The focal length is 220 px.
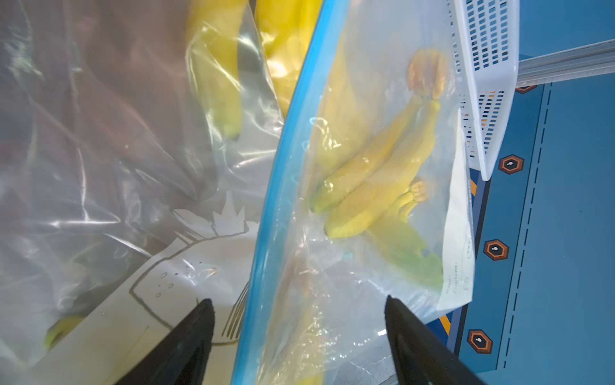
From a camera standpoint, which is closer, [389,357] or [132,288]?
[132,288]

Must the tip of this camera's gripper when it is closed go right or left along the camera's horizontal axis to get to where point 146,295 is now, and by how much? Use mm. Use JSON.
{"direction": "left", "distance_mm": 76}

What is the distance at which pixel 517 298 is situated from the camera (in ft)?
1.524

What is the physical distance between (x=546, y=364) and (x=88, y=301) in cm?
71.7

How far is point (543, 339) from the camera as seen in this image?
427 mm

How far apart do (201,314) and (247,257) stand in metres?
0.068

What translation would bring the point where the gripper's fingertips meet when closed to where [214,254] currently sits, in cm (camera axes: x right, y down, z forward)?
(-5.4, -1.2, 3.9)

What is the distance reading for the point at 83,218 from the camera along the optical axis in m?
0.129

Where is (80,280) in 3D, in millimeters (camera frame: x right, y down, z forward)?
(-135, 53, 132)

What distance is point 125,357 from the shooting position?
0.282 ft

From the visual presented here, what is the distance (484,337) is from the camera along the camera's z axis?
19.16 inches

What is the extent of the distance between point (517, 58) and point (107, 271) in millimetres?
672

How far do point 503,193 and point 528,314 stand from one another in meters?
0.245

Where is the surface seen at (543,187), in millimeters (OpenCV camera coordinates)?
(538, -1, 477)

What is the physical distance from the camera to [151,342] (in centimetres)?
9.5

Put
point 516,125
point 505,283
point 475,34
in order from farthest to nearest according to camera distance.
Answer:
point 516,125, point 505,283, point 475,34

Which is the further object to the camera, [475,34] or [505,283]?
[505,283]

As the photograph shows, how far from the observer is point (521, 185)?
19.78 inches

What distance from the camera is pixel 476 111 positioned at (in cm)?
27.0

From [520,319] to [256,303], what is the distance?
2.099 feet

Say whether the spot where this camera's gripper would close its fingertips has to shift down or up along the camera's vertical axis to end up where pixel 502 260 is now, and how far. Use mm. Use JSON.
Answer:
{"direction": "down", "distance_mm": 105}

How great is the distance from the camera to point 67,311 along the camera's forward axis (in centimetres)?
12.9

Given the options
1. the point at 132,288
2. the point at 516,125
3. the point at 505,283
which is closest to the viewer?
the point at 132,288

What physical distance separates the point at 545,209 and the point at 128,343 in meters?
0.711

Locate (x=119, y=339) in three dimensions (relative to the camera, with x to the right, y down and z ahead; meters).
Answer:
(-0.074, 0.058, 0.088)

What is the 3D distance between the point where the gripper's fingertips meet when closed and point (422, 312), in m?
0.118

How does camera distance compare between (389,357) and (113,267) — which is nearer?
(113,267)
